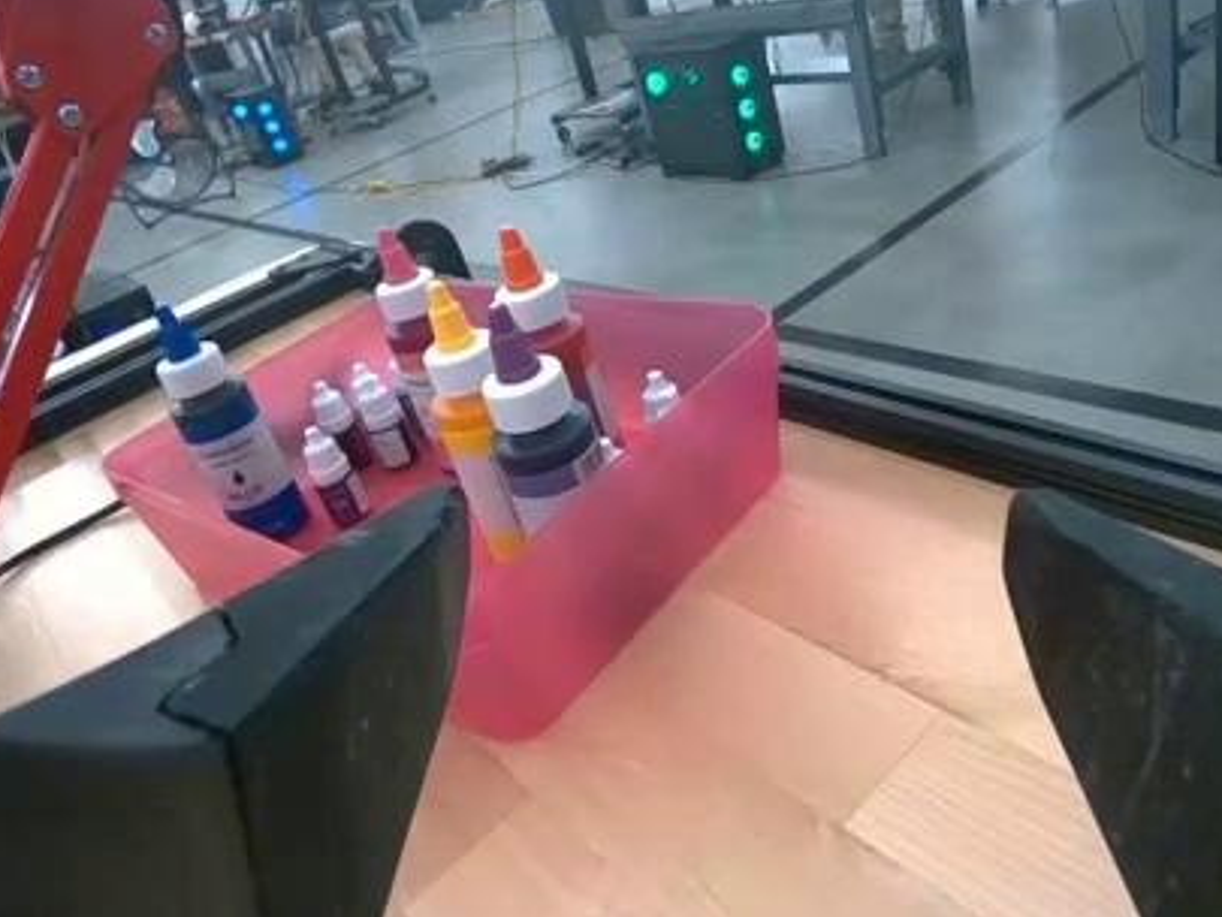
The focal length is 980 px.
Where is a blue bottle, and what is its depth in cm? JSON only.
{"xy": [212, 402], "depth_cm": 39.2}
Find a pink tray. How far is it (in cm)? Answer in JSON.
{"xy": [559, 601], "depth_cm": 30.4}
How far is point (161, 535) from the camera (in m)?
0.414
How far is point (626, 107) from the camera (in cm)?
346.2
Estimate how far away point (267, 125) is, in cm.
382.9
